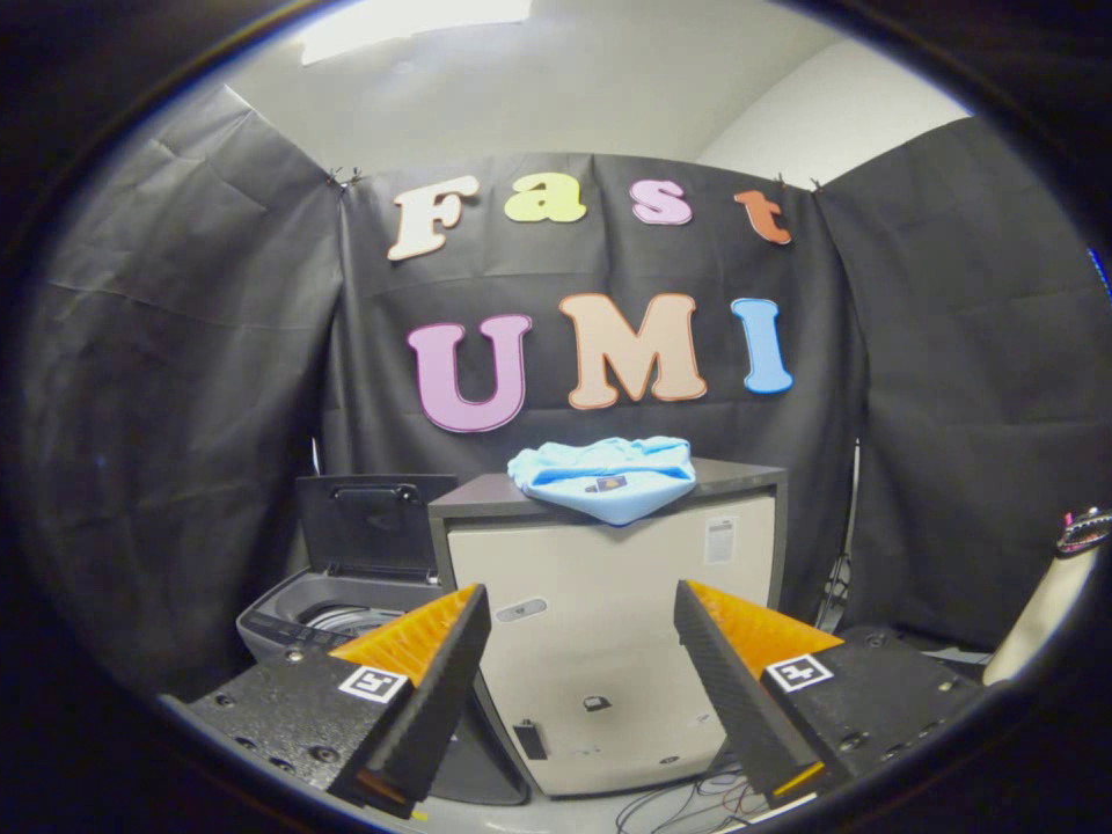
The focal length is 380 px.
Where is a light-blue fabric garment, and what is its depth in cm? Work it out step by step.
Location: (614, 478)
Opposite edges: (517, 484), (695, 479)
Apparent size = sqrt((695 - 517)^2 + (484 - 479)^2) = 178 px
Physical size ≈ 16.8 cm
Distance from the camera = focal length * physical size / apparent size = 380 * 16.8 / 178 = 35.9 cm
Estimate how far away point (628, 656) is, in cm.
35.7
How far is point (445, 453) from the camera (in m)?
0.83
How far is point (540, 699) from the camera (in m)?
0.35
